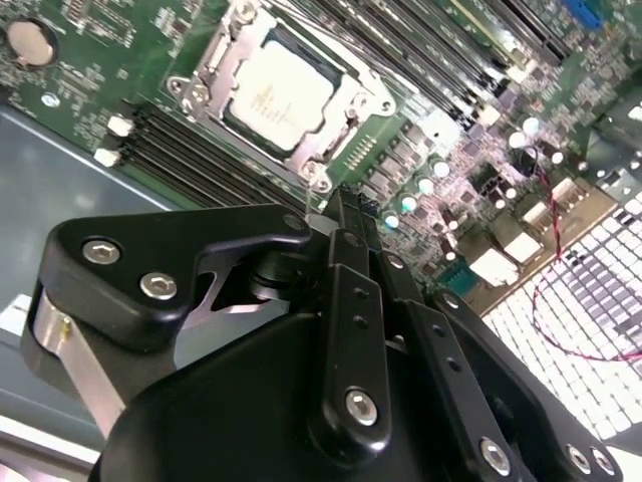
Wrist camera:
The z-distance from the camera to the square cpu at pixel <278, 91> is 19.8 centimetres.
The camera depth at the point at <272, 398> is 6.5 centimetres.
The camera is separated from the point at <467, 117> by 19.7 centimetres.
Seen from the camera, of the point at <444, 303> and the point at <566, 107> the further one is the point at <566, 107>.
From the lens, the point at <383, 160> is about 21.7 centimetres away.
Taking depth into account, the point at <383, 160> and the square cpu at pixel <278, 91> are 6.6 centimetres apart.
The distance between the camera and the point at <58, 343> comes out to 7.5 centimetres.
